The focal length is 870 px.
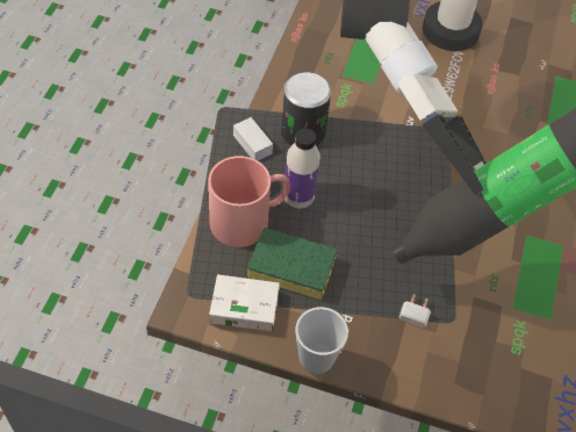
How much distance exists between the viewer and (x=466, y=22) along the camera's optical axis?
1.549m

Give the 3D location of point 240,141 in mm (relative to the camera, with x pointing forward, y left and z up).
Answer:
(1416, 77, 122)

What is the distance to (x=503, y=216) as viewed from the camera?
113.4 centimetres

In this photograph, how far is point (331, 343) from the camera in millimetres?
1210

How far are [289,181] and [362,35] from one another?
24.4 centimetres

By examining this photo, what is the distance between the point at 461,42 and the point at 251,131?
43.5 cm

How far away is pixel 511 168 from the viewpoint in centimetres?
111.7

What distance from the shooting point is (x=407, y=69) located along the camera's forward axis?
3.828 ft

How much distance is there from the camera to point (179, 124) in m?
2.479

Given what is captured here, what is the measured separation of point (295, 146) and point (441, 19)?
1.538 ft

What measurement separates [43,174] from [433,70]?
1451 mm

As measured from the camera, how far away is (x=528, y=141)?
1.123 meters

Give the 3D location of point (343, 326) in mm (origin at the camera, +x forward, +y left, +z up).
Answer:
(1162, -74, -148)

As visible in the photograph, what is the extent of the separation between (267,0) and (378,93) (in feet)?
4.573

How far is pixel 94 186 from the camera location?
2.341 m

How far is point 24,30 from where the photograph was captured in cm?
265.7

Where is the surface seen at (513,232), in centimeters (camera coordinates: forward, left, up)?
(135.5, -35.2, -2.6)

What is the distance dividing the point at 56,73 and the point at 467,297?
1682 mm
